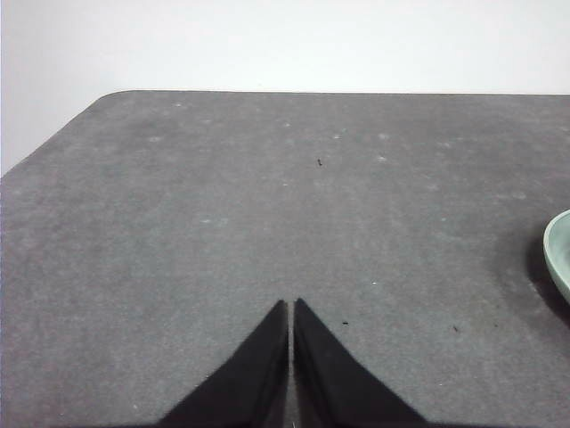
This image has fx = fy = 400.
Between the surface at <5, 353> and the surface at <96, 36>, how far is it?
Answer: About 55.7 cm
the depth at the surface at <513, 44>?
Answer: About 66.4 cm
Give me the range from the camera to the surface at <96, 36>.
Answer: About 64.1 cm
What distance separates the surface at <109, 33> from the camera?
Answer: About 64.0 cm
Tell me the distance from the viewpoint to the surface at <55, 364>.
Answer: About 23.9 cm
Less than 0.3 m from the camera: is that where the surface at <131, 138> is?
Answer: No
